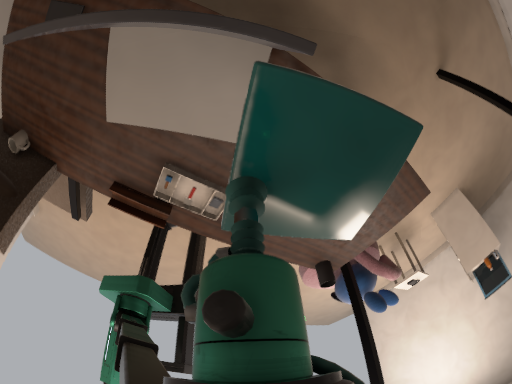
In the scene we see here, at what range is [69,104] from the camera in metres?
0.44

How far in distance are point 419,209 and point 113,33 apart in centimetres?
293.0

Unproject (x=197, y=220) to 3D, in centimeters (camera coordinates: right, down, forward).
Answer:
(-22.4, 10.9, 78.7)

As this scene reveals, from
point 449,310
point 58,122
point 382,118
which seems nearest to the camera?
point 382,118

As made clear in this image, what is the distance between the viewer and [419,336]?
233.4 centimetres

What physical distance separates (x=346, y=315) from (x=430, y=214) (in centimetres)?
381.1

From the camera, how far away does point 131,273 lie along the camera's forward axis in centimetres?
259.7

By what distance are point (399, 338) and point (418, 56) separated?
14.220 ft

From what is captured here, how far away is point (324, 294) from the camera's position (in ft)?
10.77

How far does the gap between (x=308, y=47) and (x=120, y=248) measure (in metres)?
2.79

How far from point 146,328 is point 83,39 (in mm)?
882

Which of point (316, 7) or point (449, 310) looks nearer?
point (316, 7)

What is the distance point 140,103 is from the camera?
47.6 centimetres

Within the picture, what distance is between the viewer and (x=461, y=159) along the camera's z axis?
1.57 meters

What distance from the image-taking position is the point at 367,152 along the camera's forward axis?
0.11 m

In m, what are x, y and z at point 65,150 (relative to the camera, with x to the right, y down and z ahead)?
(-0.692, -0.151, 0.541)

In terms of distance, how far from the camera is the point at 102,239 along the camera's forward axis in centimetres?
208.0

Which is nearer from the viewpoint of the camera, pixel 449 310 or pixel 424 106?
pixel 424 106

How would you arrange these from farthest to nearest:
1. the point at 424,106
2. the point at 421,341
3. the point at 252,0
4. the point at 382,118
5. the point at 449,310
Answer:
1. the point at 421,341
2. the point at 449,310
3. the point at 424,106
4. the point at 252,0
5. the point at 382,118

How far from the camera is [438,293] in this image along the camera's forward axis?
8.004 ft

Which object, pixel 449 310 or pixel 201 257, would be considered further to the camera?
pixel 449 310

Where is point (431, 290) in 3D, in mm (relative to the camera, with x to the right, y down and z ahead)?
(3142, 1764, 2590)

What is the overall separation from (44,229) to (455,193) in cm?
564.0
